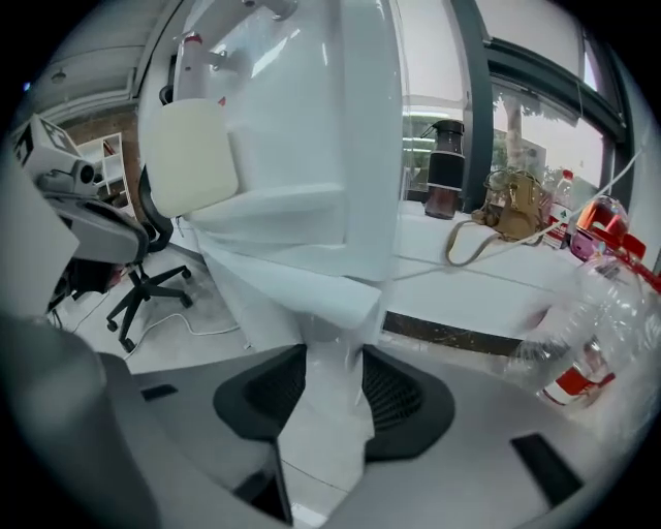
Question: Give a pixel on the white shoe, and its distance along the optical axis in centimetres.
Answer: I can't spot any white shoe.

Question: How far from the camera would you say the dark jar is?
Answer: around 31.1 centimeters

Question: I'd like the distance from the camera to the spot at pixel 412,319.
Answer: around 44.9 centimeters

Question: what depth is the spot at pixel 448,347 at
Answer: around 42.3 centimeters

